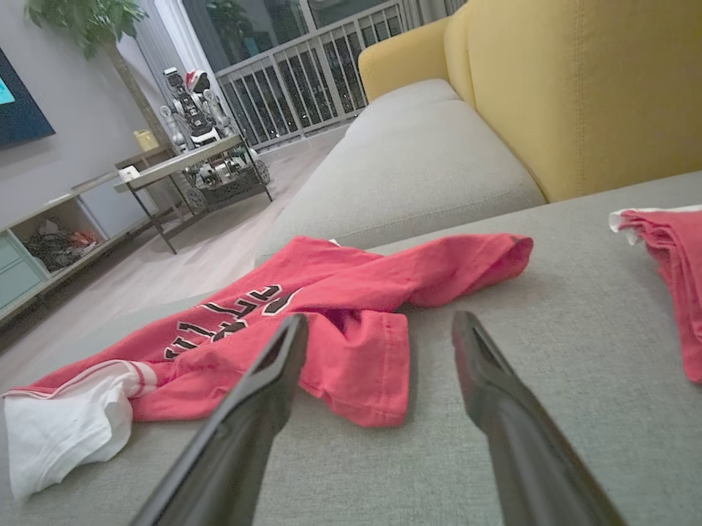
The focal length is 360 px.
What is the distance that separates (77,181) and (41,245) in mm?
663

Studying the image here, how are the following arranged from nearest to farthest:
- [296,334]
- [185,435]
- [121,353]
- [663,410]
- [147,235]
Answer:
[296,334] < [663,410] < [185,435] < [121,353] < [147,235]

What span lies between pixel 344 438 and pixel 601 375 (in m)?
0.157

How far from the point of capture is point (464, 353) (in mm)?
88

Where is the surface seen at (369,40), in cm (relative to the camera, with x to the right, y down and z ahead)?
(18.3, -211.2, 357.1)

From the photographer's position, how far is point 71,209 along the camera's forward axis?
94.29 inches

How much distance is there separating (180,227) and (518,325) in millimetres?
2376

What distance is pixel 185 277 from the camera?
180.6 cm

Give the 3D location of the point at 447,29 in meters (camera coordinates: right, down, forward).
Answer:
(0.570, -1.378, 2.186)

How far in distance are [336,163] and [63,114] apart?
2803mm

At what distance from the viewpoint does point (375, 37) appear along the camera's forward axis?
139.62 inches

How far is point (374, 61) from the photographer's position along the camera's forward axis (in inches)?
104.30

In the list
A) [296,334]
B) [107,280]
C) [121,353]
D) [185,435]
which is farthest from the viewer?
[107,280]

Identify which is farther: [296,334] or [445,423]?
[445,423]

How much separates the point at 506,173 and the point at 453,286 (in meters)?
0.433

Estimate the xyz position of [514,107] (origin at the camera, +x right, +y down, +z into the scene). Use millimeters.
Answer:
(341, -325, 753)

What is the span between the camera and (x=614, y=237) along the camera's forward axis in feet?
0.977

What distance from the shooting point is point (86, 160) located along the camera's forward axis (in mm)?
2864

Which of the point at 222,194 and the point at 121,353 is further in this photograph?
the point at 222,194

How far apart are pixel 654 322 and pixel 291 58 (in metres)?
4.194

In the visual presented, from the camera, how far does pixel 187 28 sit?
366.5cm

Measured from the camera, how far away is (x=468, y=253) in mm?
275
